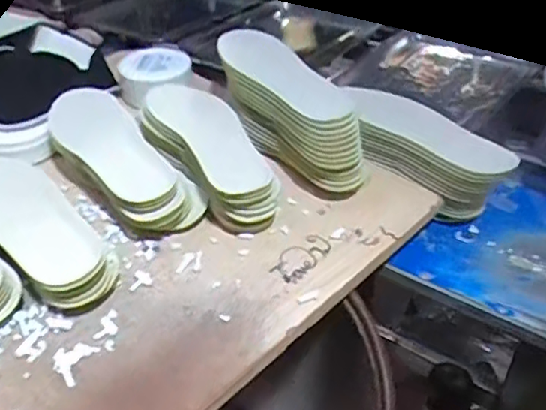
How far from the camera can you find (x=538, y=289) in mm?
624

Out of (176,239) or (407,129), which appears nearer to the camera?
(176,239)

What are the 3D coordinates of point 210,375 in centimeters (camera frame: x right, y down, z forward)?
(-5.4, 14.6, 48.5)

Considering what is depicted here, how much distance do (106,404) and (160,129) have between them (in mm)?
342

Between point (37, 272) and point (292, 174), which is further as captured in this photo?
point (292, 174)

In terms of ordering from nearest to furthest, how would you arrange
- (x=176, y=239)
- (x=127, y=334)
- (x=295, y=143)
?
(x=127, y=334) → (x=176, y=239) → (x=295, y=143)

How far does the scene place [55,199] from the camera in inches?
21.79

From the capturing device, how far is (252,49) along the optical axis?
0.758m

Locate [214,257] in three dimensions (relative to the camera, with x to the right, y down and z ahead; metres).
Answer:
(-0.061, 0.056, 0.594)

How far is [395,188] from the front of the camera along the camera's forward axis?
2.317 ft

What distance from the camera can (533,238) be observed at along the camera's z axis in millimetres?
699

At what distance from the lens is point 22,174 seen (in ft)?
1.955

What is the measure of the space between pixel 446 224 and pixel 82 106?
18.59 inches

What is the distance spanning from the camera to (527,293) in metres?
0.615

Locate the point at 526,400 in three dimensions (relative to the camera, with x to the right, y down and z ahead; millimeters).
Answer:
(446, 343, 993)

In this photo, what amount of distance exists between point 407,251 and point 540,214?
0.208m

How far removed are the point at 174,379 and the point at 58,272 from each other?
15.8cm

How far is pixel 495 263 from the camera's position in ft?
2.153

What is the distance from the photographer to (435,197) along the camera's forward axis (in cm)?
69.6

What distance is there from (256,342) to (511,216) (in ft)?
1.376

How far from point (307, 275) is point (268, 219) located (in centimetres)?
7.4

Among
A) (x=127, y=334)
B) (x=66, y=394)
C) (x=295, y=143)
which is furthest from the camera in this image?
(x=295, y=143)

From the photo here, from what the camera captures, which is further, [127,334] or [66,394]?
[127,334]
